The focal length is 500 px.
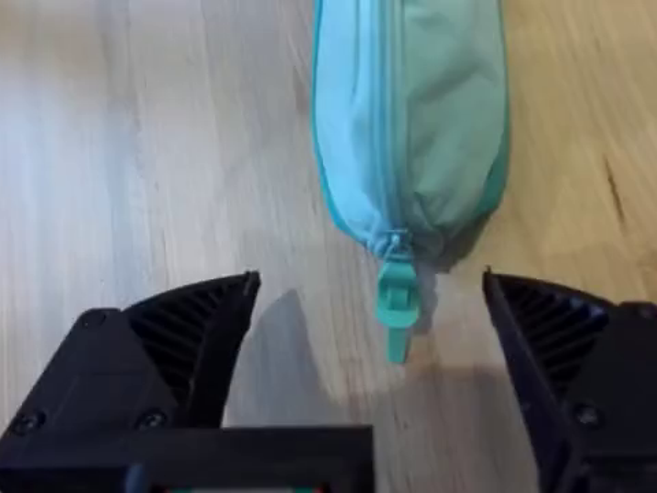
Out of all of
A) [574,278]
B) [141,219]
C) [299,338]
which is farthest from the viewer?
[141,219]

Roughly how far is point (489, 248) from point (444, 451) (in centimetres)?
9.1

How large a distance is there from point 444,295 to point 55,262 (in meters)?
0.21

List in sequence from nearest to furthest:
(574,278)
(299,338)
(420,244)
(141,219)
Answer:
1. (420,244)
2. (574,278)
3. (299,338)
4. (141,219)

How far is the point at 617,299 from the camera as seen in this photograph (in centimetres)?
20.4

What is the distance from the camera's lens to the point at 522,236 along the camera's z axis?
22.0 centimetres

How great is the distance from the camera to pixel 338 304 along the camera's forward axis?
23.9 centimetres

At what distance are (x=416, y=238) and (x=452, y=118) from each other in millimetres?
44

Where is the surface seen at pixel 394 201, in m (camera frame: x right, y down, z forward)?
(0.023, -0.015, 0.168)

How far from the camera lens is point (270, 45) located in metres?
0.27

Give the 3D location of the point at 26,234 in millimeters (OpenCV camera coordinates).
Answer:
(-170, -7, 298)

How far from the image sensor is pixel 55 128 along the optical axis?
1.000 feet

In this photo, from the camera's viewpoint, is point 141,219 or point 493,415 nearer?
point 493,415

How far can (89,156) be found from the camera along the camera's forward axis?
29.4 cm

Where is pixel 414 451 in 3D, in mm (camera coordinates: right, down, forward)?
(38, 90, 218)

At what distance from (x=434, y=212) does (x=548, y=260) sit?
0.07m

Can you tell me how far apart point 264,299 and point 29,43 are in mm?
226

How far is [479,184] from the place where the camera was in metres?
0.19

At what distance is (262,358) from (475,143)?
142 millimetres

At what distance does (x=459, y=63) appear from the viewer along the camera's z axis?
0.556 feet

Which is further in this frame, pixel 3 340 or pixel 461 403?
pixel 3 340

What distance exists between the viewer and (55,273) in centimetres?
28.8
